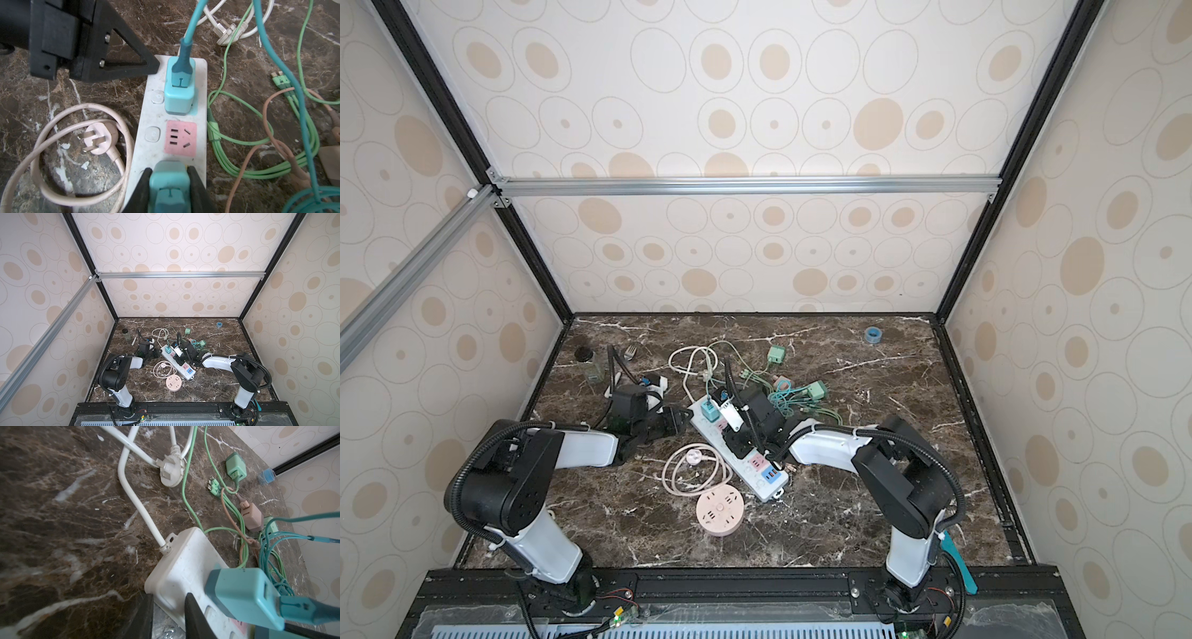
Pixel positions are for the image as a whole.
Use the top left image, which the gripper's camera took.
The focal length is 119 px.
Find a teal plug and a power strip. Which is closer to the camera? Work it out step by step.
Teal plug: at (170, 182), depth: about 7.3 cm
Power strip: at (156, 118), depth: about 13.6 cm
Compare the depths: 7.3 < 13.6
Answer: teal plug
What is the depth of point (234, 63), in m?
0.194
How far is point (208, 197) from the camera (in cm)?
6.4
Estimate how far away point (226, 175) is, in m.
0.144
